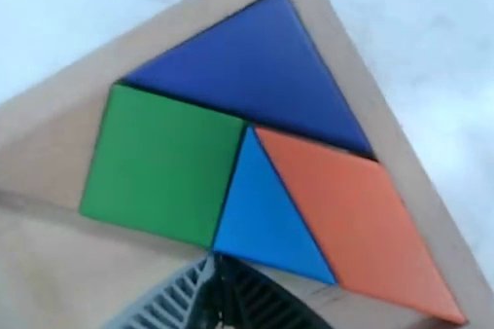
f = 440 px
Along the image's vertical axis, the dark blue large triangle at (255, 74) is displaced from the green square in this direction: up.
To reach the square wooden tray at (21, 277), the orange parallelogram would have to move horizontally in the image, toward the left.
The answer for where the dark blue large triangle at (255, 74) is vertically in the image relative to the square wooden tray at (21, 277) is up.
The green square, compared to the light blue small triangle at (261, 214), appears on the left side in the image.
